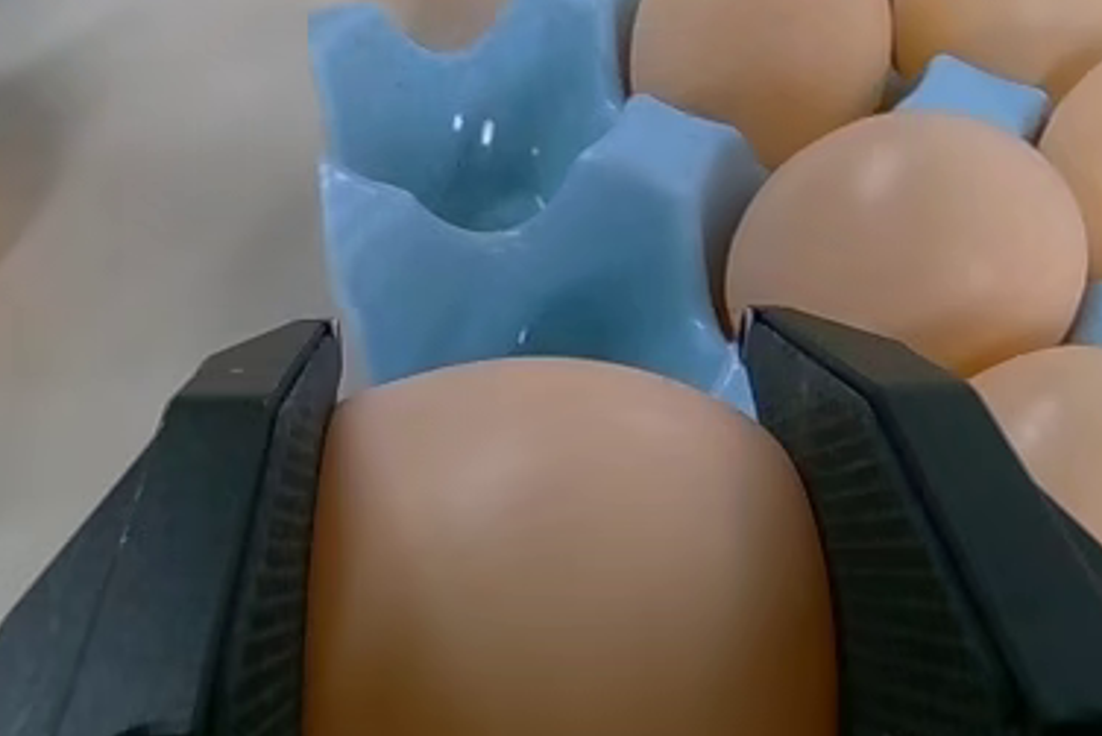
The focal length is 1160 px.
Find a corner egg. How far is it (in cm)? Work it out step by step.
Location: (570, 620)
Endpoints: (310, 636), (834, 649)
Apparent span = √((834 − 310)² + (649 − 636)²) = 524 px
Real span ≈ 3.5 cm
Depth = focal length × real span / apparent span = 1160 × 3.5 / 524 = 7.7 cm
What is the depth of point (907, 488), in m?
0.068
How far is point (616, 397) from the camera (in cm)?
8.5
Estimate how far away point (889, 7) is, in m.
0.176
